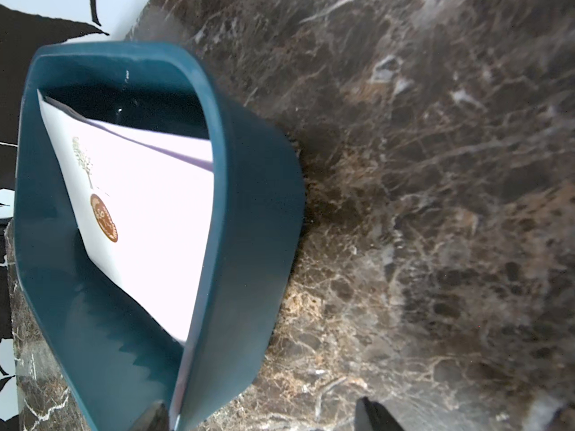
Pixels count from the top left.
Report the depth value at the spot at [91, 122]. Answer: About 15.8 cm.
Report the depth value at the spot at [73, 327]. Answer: About 18.7 cm.
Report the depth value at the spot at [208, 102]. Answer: About 8.9 cm.
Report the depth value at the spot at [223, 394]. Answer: About 12.2 cm.
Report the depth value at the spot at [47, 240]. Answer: About 22.3 cm.
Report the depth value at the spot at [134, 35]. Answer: About 25.4 cm.
